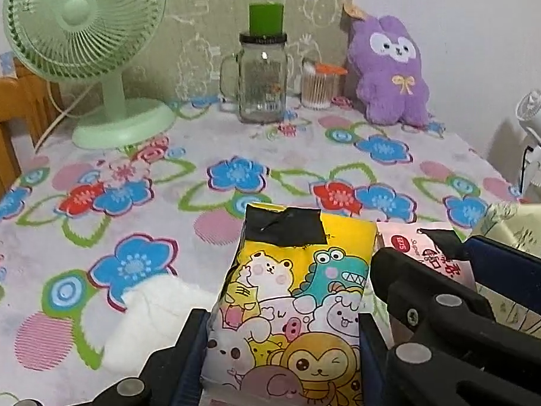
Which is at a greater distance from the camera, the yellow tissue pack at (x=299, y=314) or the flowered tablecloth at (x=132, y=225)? The flowered tablecloth
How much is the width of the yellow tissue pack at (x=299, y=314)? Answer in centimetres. About 4.5 centimetres
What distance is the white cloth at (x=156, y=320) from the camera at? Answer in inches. About 8.9 inches
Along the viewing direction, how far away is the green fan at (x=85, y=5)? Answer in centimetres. About 32.7 centimetres
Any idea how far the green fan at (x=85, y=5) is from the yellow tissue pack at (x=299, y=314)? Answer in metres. About 0.424 metres
